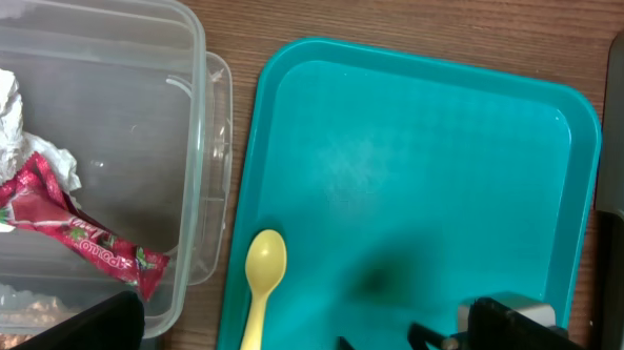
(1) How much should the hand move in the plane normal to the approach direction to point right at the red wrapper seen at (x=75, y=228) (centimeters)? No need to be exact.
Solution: left by 15 cm; down by 4 cm
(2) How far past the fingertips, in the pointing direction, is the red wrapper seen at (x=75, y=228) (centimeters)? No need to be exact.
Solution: approx. 11 cm
